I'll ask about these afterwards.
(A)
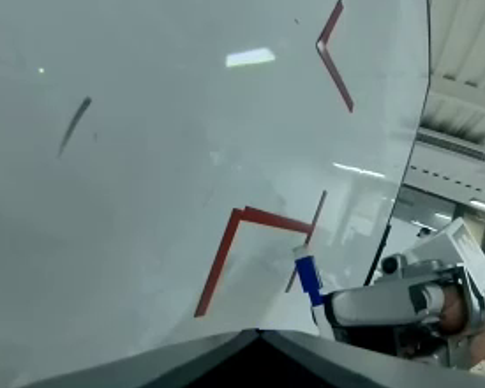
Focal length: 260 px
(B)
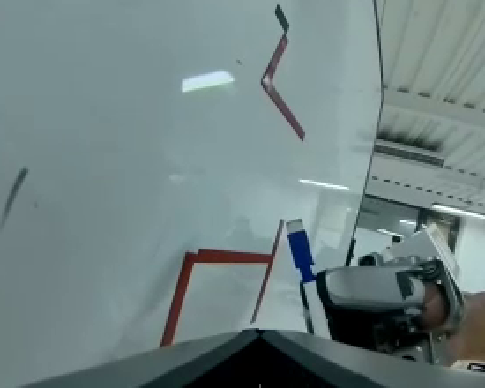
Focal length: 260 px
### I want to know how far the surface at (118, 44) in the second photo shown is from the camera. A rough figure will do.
10 cm

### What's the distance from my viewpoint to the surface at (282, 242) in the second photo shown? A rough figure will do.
31 cm

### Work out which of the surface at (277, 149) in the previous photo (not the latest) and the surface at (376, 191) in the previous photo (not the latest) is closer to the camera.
the surface at (277, 149) in the previous photo (not the latest)

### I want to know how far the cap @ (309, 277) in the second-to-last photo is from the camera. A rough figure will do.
17 cm

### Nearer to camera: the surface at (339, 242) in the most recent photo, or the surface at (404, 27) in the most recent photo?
the surface at (339, 242) in the most recent photo

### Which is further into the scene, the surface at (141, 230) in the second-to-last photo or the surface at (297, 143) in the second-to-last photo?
the surface at (297, 143) in the second-to-last photo

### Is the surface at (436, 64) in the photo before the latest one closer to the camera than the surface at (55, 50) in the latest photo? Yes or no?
no

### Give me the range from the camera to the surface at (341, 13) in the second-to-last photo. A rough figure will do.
21 cm

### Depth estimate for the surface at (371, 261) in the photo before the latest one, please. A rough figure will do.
75 cm

